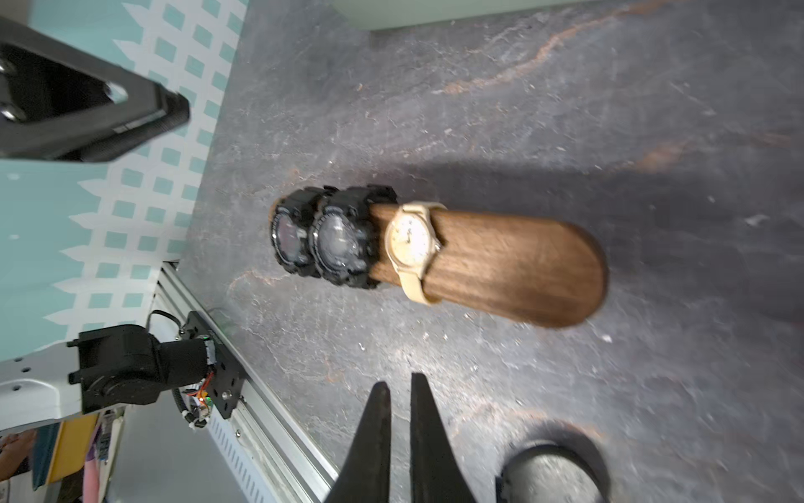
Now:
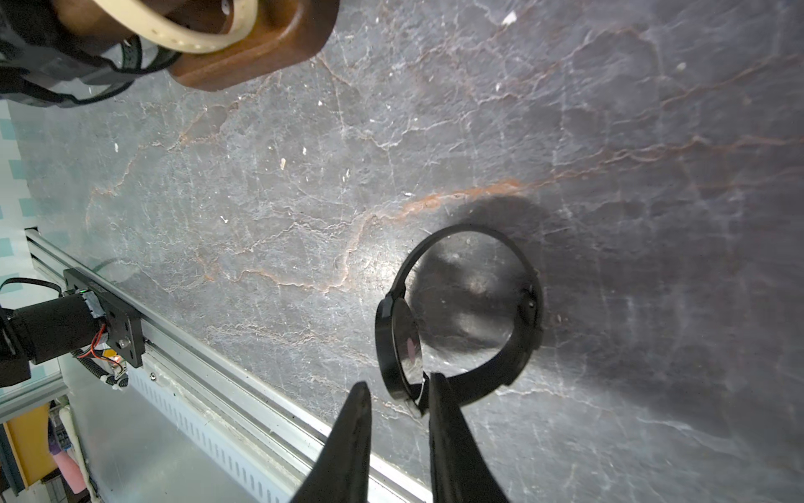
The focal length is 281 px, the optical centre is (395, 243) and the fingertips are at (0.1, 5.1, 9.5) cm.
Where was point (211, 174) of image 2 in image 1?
[362, 313]
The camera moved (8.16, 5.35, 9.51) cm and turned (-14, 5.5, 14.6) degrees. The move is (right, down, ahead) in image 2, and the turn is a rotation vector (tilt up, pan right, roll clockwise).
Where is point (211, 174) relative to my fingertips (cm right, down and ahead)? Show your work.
Match in image 1: (362, 313)
Lens distortion: small
With the camera's turn undone = (362, 313) rotated by (14, -5.5, -14.6) degrees = (346, 253)
Shift in x = 346 − 211 = 135 px
Pixels from centre = 346 − 395 = -49 px
Depth = (focal length × move right − pixels from centre × move ahead) / shift = (281 × 8.16 − (-49) × 9.51) / 135 = (2292.96 − (-465.99)) / 135 = 2758.95 / 135 = 20.4 cm
Right of the camera ≈ -13.4 cm
Down from the camera ≈ -4.7 cm
Offset = (right, down, depth) − fingertips = (-13.4, -4.7, 20.4) − (0.1, 5.1, 9.5) = (-13.5, -9.8, 10.9) cm
If I closed now, would that point be between the fingertips? no
